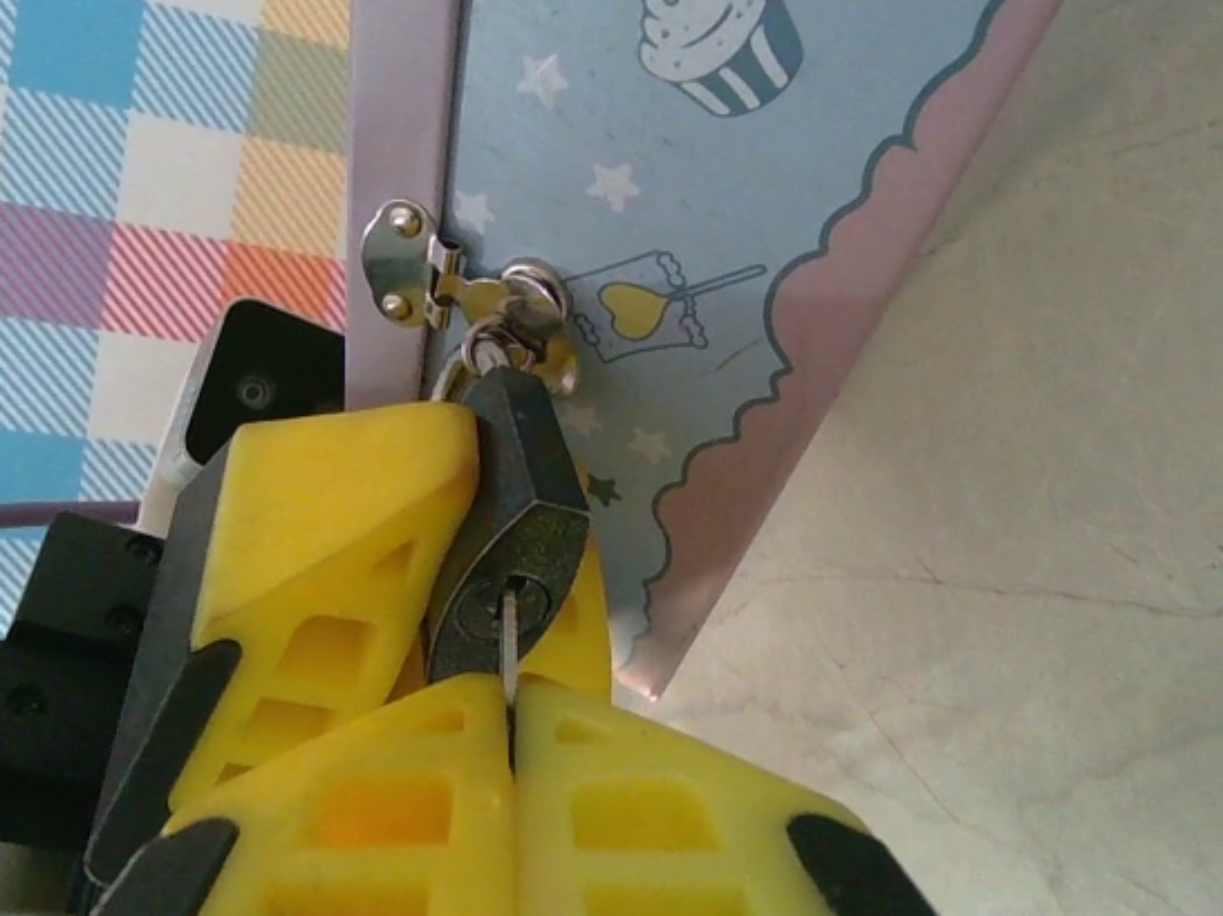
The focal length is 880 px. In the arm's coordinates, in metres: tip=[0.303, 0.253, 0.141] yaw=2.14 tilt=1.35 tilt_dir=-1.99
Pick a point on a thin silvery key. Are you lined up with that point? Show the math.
Thin silvery key: at (509, 639)
Where the gripper would land if lowered straight down: right of the picture
Error right in the picture ≈ 0.000 m
Error up in the picture ≈ 0.009 m
Picture right, in the arm's axes = (cos(yaw), sin(yaw)) = (cos(2.14), sin(2.14)) = (-0.539, 0.842)
Picture up, in the arm's axes = (-sin(yaw), cos(yaw)) = (-0.842, -0.539)
Move = error right · picture right + error up · picture up = 0.000 · (-0.539, 0.842) + 0.009 · (-0.842, -0.539) = (-0.008, -0.005) m
New position = tip + move = (0.303, 0.253) + (-0.008, -0.005) = (0.295, 0.248) m
Length of the move = √((-0.008)² + (-0.005)²) = 0.009 m
Lined up (within 0.02 m)? 0.009 < 0.02, so yes
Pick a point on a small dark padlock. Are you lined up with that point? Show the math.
Small dark padlock: at (509, 511)
Where the gripper would land if lowered straight down: right of the picture
Error right in the picture ≈ 0.007 m (measured parallel to the ground, though from here the point appears left of the landing spot)
Error up in the picture ≈ 0.020 m
Picture right, in the arm's axes = (cos(yaw), sin(yaw)) = (cos(2.14), sin(2.14)) = (-0.539, 0.842)
Picture up, in the arm's axes = (-sin(yaw), cos(yaw)) = (-0.842, -0.539)
Move = error right · picture right + error up · picture up = 0.007 · (-0.539, 0.842) + 0.020 · (-0.842, -0.539) = (-0.021, -0.005) m
New position = tip + move = (0.303, 0.253) + (-0.021, -0.005) = (0.282, 0.248) m
Length of the move = √((-0.021)² + (-0.005)²) = 0.022 m
Lined up (within 0.02 m)? 0.022 ≥ 0.02, so no
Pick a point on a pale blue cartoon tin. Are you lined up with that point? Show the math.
Pale blue cartoon tin: at (778, 142)
Where the gripper would land if lowered straight down: right of the picture
Error right in the picture ≈ 0.036 m (measured parallel to the ground, though from here the point appears left of the landing spot)
Error up in the picture ≈ 0.056 m
Picture right, in the arm's axes = (cos(yaw), sin(yaw)) = (cos(2.14), sin(2.14)) = (-0.539, 0.842)
Picture up, in the arm's axes = (-sin(yaw), cos(yaw)) = (-0.842, -0.539)
Move = error right · picture right + error up · picture up = 0.036 · (-0.539, 0.842) + 0.056 · (-0.842, -0.539) = (-0.067, 0.000) m
New position = tip + move = (0.303, 0.253) + (-0.067, 0.000) = (0.236, 0.253) m
Length of the move = √((-0.067)² + 0.000²) = 0.067 m
Lined up (within 0.02 m)? 0.067 ≥ 0.02, so no
